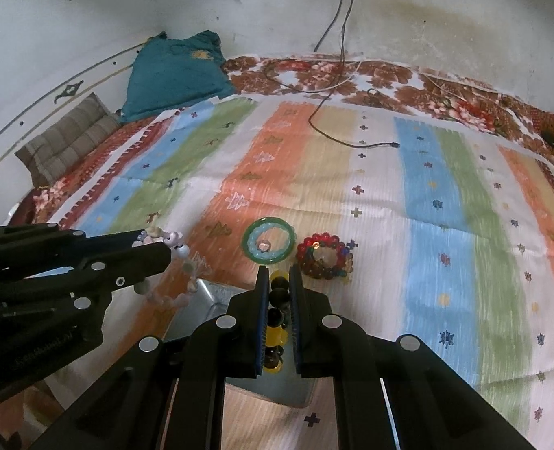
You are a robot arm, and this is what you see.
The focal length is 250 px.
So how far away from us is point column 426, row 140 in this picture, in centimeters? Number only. 49.3
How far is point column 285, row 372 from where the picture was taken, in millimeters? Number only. 224
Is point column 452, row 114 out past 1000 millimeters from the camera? No
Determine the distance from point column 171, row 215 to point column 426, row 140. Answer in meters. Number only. 0.569
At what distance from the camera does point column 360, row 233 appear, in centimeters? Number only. 34.0
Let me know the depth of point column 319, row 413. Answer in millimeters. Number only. 192
